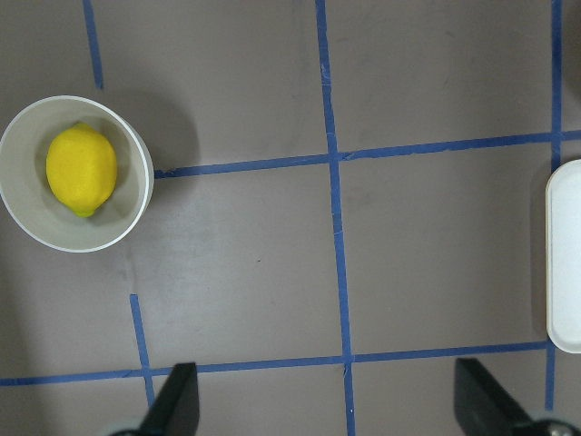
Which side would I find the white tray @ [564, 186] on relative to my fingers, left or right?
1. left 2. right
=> 2
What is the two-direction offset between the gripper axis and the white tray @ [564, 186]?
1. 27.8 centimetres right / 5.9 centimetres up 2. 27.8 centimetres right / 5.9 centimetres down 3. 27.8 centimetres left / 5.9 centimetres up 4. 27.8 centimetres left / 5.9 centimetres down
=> 1
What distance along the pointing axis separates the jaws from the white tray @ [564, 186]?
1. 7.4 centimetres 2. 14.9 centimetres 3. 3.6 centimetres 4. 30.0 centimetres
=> 4
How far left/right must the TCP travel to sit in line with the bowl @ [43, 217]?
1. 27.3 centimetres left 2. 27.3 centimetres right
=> 1
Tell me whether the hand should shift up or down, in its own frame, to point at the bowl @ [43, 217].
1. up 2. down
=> 1
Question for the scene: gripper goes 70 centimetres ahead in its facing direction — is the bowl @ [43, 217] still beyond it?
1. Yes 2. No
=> 2
